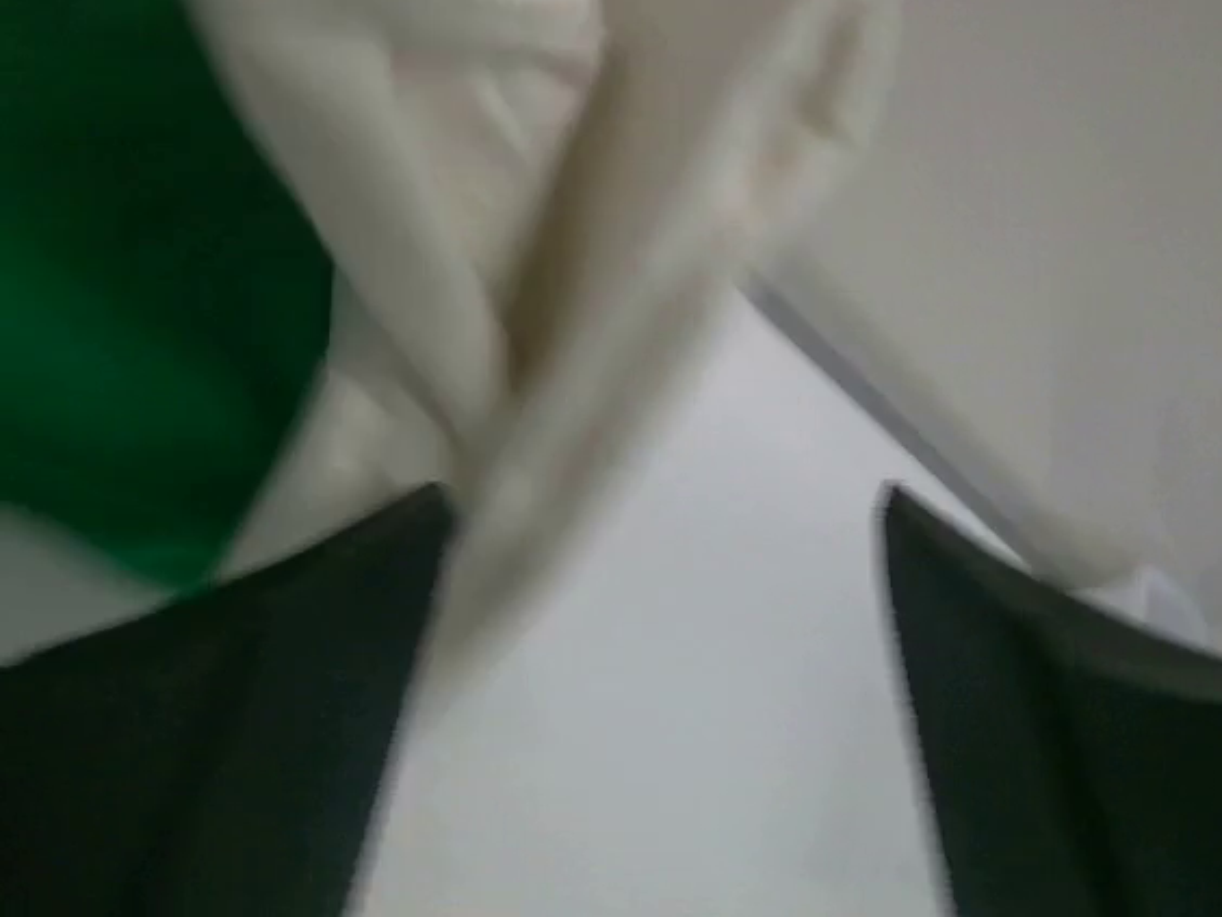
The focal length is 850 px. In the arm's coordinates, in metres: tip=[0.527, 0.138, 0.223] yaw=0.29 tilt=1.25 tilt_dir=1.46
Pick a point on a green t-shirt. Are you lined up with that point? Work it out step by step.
Green t-shirt: pixel (165, 276)
Spot straight below the gripper: (212, 523)
Gap right in the picture ≈ -0.034 m
Gap up in the picture ≈ 0.068 m
Picture right, in the arm's axes = (cos(yaw), sin(yaw)) = (cos(0.29), sin(0.29)) = (0.958, 0.286)
Picture up, in the arm's axes = (-sin(yaw), cos(yaw)) = (-0.286, 0.958)
Move = gap right × picture right + gap up × picture up = -0.034 × (0.958, 0.286) + 0.068 × (-0.286, 0.958) = (-0.052, 0.055) m
Goal = tip + move = (0.527, 0.138) + (-0.052, 0.055) = (0.475, 0.193) m
Length of the move = √((-0.052)² + 0.055²) = 0.076 m
Lined up (within 0.02 m)? 0.076 ≥ 0.02, so no
